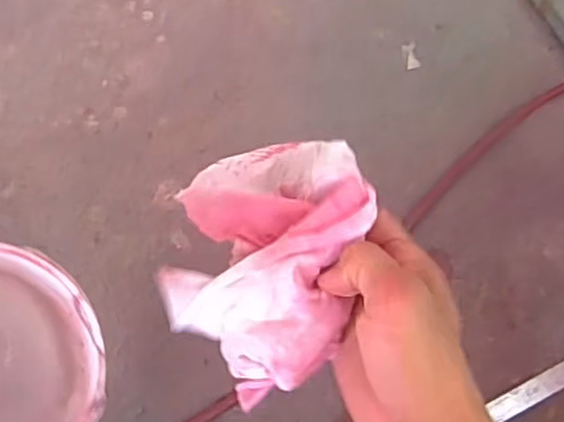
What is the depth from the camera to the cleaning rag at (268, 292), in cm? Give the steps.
Edges: (247, 151), (246, 412)
Real size parallel to the image plane ≈ 15.3 cm
Size in the image = √((247 - 246)² + (412 - 151)²) = 261 px
Focal length ≈ 670 px
Depth = focal length · real size / size in the image = 670 · 15.3 / 261 = 39.3 cm
